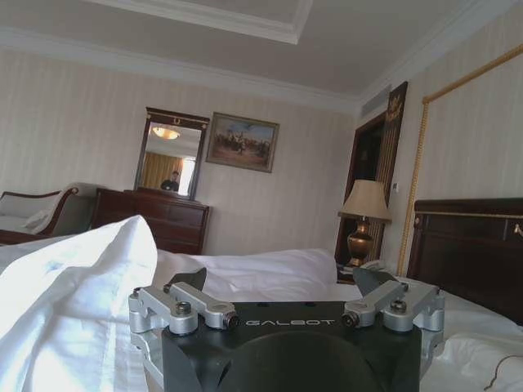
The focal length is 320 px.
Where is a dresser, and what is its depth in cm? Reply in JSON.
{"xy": [176, 220], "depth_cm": 338.0}
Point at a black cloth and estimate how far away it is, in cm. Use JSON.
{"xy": [167, 185], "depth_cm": 380.5}
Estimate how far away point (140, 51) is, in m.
3.69
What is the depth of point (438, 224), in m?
1.98
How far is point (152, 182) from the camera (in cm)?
378.8
